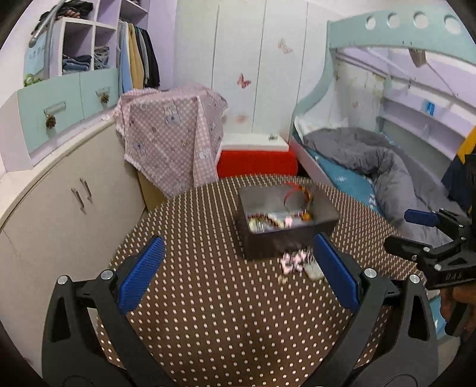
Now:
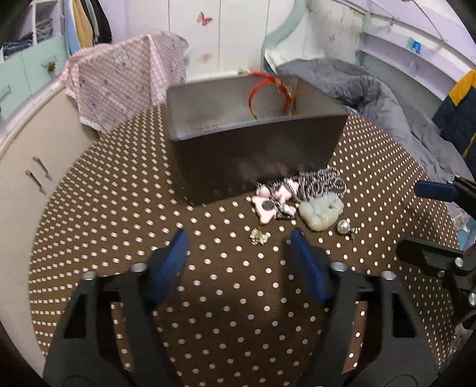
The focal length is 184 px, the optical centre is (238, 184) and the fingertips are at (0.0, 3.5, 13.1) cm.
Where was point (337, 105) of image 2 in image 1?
[335, 211]
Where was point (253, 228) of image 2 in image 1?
[279, 275]
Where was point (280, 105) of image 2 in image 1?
[303, 200]
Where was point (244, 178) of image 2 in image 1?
[277, 248]
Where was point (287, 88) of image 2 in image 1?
[308, 192]
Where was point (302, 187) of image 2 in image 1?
[308, 255]
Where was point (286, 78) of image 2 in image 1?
[308, 185]
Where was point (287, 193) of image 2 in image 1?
[299, 259]
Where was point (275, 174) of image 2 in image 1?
[293, 247]
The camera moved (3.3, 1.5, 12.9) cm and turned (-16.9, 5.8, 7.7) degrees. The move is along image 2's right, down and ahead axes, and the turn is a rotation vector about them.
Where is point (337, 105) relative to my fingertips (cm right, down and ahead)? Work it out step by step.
Same point in image 1: (335, 211)
Lens distortion: too large to triangulate
Estimated depth ≈ 13.6 cm
Right of the camera ≈ 8.8 cm
Down from the camera ≈ -7.0 cm
Offset = (right, down, depth) - fingertips = (8.8, -7.0, 13.6) - (0.0, 3.5, 13.1) = (8.8, -10.5, 0.5) cm
Would the fingertips close on that exact spot? no
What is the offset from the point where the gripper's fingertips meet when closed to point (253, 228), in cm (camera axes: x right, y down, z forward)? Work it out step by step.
Same point in image 1: (279, 275)
Lens distortion: too large to triangulate
Estimated depth ≈ 13.5 cm
Right of the camera = (x - centre x) × depth / focal length = (253 - 238) × 13.5 / 184 = 1.1 cm
Down from the camera = (y - centre y) × depth / focal length = (228 - 184) × 13.5 / 184 = 3.2 cm
Offset = (right, down, depth) - fingertips = (1.1, 3.2, 13.5) - (0.0, 3.5, 13.1) = (1.1, -0.3, 0.4) cm
Would the fingertips close on that exact spot? yes
